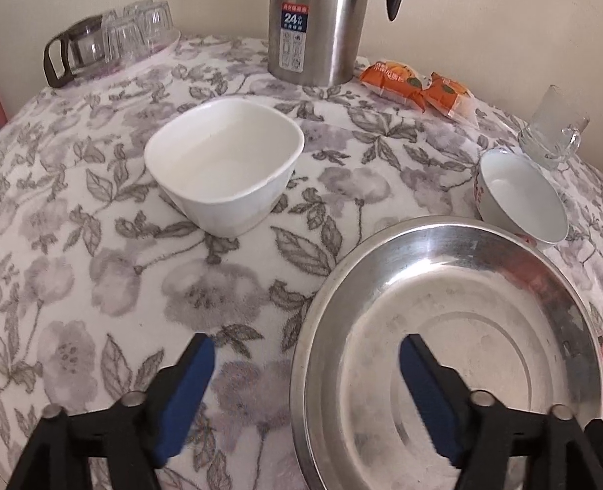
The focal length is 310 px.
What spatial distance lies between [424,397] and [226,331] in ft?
0.478

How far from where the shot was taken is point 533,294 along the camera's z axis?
0.612 feet

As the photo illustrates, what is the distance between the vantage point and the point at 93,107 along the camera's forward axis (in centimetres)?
33.8

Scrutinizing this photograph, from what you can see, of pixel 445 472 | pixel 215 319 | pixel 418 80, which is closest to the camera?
pixel 445 472

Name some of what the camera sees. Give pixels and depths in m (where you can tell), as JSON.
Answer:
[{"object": "steel thermos jug", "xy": [331, 2], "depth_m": 0.275}, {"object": "wide steel plate", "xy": [449, 354], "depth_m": 0.173}, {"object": "glass mug", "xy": [553, 126]}, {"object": "small white-and-blue bowl", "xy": [521, 195], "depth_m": 0.254}, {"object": "white square bowl", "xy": [227, 165], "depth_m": 0.271}]

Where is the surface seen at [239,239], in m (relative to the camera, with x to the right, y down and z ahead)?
(-0.049, -0.005, 0.236)

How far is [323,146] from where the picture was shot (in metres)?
0.302

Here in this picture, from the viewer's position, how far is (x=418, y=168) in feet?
0.977

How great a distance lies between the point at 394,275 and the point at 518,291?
0.357 feet

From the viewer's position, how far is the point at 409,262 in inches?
7.94

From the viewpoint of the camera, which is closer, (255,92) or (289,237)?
(289,237)

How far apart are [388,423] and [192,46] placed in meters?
0.612

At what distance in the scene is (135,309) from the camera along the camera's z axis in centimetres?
19.8

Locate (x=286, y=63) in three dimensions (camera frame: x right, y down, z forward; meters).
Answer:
(-0.021, -0.242, 0.354)

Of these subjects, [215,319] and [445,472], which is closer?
[445,472]

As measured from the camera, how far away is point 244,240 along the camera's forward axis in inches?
9.28

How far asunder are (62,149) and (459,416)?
0.444 m

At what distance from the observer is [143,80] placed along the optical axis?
14.79 inches
